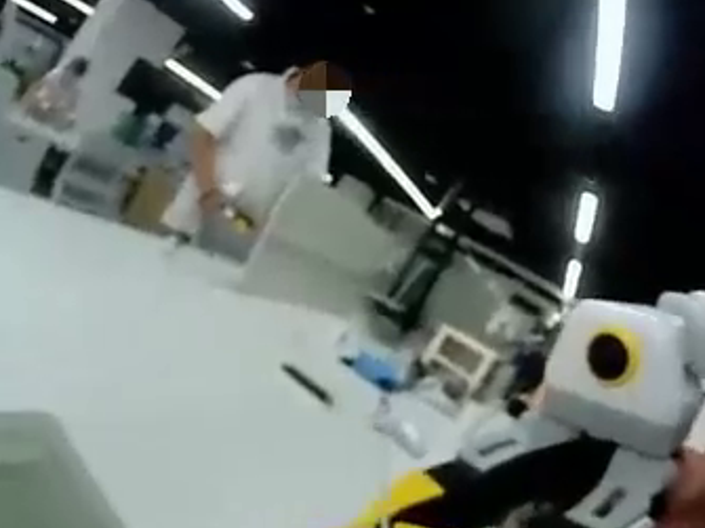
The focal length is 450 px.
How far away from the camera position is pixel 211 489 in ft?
1.15

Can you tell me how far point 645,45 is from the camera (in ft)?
6.35

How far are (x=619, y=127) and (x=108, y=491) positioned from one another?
11.384ft

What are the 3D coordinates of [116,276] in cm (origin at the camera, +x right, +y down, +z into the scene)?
(-43.7, 1.0, 75.0)

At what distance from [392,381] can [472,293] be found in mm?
4676

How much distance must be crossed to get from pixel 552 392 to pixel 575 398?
15 millimetres

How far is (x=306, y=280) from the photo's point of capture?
1416 millimetres

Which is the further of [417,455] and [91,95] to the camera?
[91,95]

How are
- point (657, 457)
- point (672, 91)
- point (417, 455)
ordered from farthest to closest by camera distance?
point (672, 91), point (417, 455), point (657, 457)

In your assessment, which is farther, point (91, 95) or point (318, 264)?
point (91, 95)

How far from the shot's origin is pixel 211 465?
1.269ft

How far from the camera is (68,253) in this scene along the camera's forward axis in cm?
71.1

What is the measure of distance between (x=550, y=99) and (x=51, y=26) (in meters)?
5.23

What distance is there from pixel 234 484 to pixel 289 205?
91.0 cm

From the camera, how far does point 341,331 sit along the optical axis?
1429 millimetres

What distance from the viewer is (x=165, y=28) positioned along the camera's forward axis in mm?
4299

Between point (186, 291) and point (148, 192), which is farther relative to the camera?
point (148, 192)

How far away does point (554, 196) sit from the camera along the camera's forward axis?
14.022 ft

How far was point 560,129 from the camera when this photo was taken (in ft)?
10.76

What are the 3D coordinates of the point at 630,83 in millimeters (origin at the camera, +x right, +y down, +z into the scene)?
(1728, -1239, 2302)

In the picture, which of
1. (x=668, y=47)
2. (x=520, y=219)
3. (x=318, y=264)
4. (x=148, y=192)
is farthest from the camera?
(x=520, y=219)

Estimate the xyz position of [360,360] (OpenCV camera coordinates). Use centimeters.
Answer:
(2.0, 22.9, 104.7)

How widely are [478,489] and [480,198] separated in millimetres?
5374
